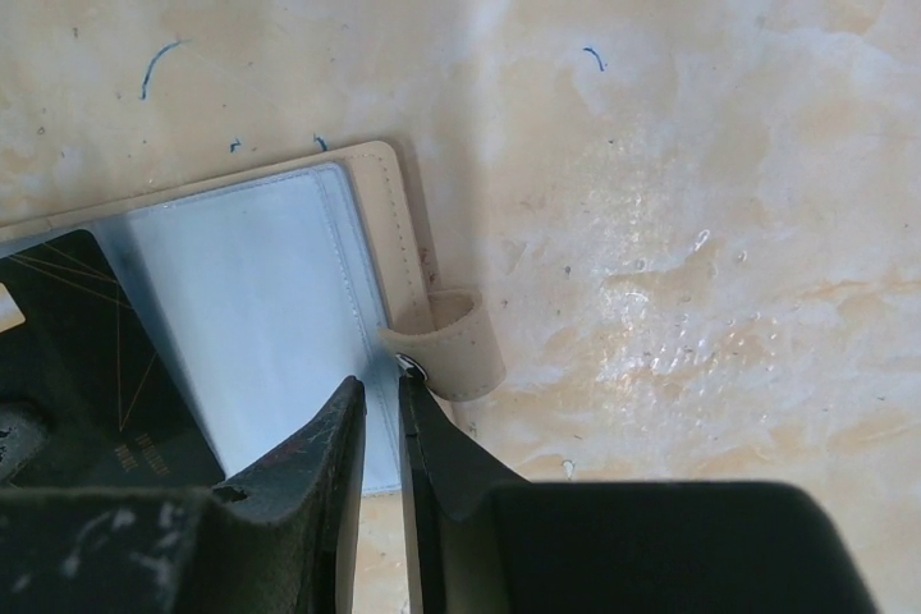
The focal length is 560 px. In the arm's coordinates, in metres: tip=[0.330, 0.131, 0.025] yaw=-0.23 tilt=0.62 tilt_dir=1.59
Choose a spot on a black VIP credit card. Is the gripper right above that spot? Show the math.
Black VIP credit card: pixel (23, 331)
Where the gripper would land: (388, 376)
Offset right in the image ≈ -0.087 m
Offset up in the image ≈ 0.018 m
Image right, in the arm's axes = (cos(yaw), sin(yaw)) = (cos(-0.23), sin(-0.23)) = (0.974, -0.228)
Image up, in the arm's axes = (-sin(yaw), cos(yaw)) = (0.228, 0.974)
Move = offset right × image right + offset up × image up = -0.087 × (0.974, -0.228) + 0.018 × (0.228, 0.974) = (-0.081, 0.037) m
Goal = tip + move = (0.330, 0.131) + (-0.081, 0.037) = (0.249, 0.168) m
Distance to move = √((-0.081)² + 0.037²) = 0.089 m
Lined up (within 0.02 m)? 0.089 ≥ 0.02, so no
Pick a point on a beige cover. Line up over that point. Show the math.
Beige cover: pixel (440, 335)
Where the gripper would land: (388, 376)
Offset right in the image ≈ 0.015 m
Offset up in the image ≈ 0.016 m
Image right, in the arm's axes = (cos(yaw), sin(yaw)) = (cos(-0.23), sin(-0.23)) = (0.974, -0.228)
Image up, in the arm's axes = (-sin(yaw), cos(yaw)) = (0.228, 0.974)
Move = offset right × image right + offset up × image up = 0.015 × (0.974, -0.228) + 0.016 × (0.228, 0.974) = (0.018, 0.012) m
Goal = tip + move = (0.330, 0.131) + (0.018, 0.012) = (0.348, 0.143) m
Distance to move = √(0.018² + 0.012²) = 0.022 m
Lined up to begin with (within 0.02 m)? 0.022 ≥ 0.02, so no
